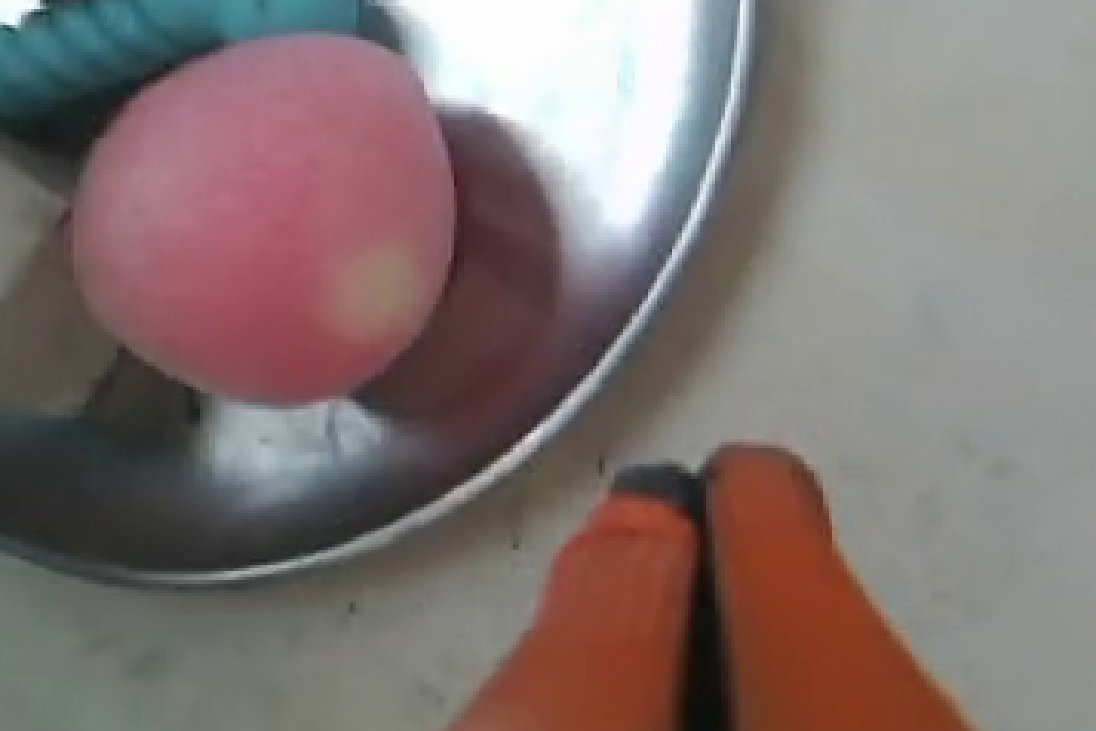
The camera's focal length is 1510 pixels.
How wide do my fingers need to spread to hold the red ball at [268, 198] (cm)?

7.4 centimeters

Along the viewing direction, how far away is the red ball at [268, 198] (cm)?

28.5 centimeters

